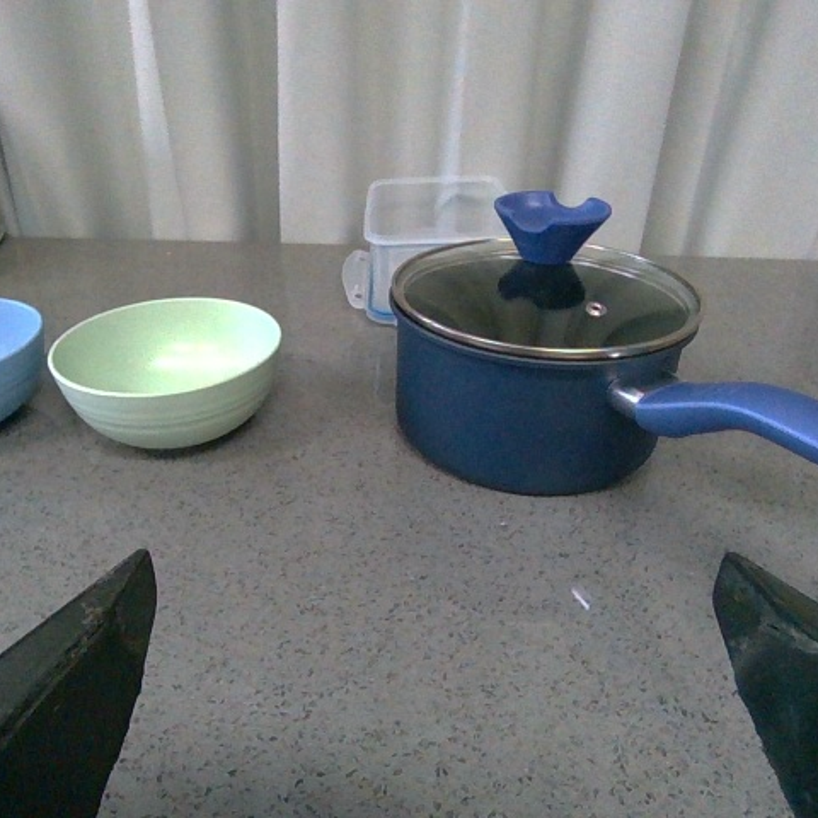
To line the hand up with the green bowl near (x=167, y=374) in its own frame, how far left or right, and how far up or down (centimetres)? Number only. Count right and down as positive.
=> [-14.2, 13.1]
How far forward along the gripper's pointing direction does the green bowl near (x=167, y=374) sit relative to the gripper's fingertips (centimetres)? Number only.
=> 32.9
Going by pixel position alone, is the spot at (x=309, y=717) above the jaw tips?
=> no
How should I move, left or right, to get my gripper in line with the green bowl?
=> left
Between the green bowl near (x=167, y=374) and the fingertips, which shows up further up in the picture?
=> the green bowl near (x=167, y=374)
